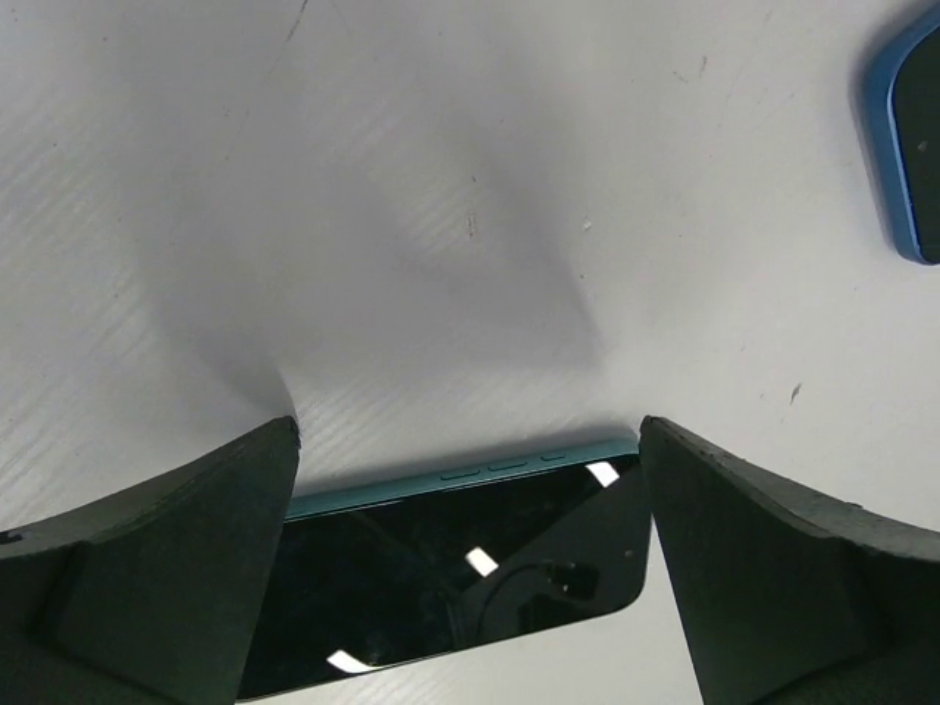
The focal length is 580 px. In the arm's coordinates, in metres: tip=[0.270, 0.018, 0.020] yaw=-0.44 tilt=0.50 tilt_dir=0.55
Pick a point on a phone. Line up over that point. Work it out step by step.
Phone: pixel (392, 573)
Spot straight below the gripper: (453, 401)
Error right in the picture ≈ -0.021 m
Error up in the picture ≈ -0.055 m
Picture right, in the arm's axes = (cos(yaw), sin(yaw)) = (cos(-0.44), sin(-0.44)) = (0.905, -0.426)
Picture up, in the arm's axes = (-sin(yaw), cos(yaw)) = (0.426, 0.905)
Move = error right × picture right + error up × picture up = -0.021 × (0.905, -0.426) + (-0.055) × (0.426, 0.905) = (-0.042, -0.041) m
New position = tip + move = (0.270, 0.018) + (-0.042, -0.041) = (0.228, -0.023) m
Length of the move = √((-0.042)² + (-0.041)²) = 0.059 m
Lined up to begin with (within 0.02 m)? 0.059 ≥ 0.02, so no
